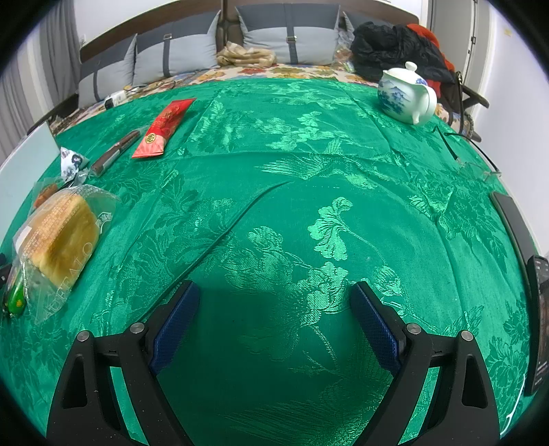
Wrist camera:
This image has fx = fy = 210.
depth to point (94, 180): 19.3 cm
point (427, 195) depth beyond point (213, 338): 6.3 cm
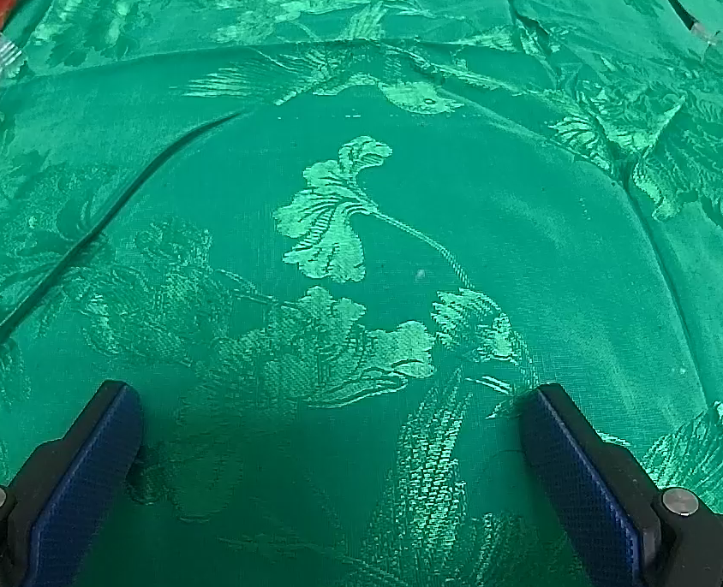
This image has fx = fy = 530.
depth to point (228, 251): 14.2 cm
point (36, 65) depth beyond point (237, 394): 7.1 cm
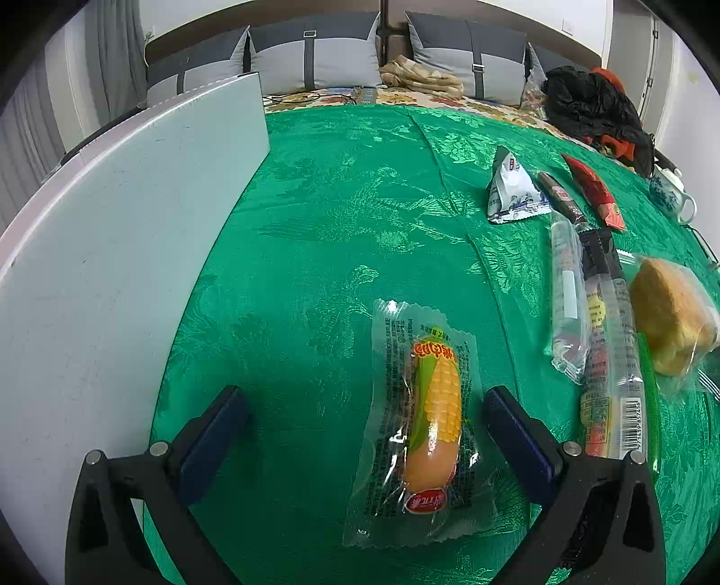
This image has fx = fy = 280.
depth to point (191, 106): 10.9 cm
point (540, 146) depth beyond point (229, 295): 17.9 cm
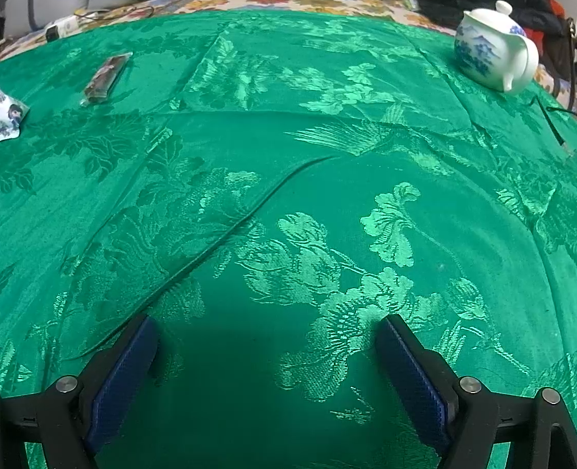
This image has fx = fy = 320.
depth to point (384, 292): 13.0 cm
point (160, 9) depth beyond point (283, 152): 55.5 cm
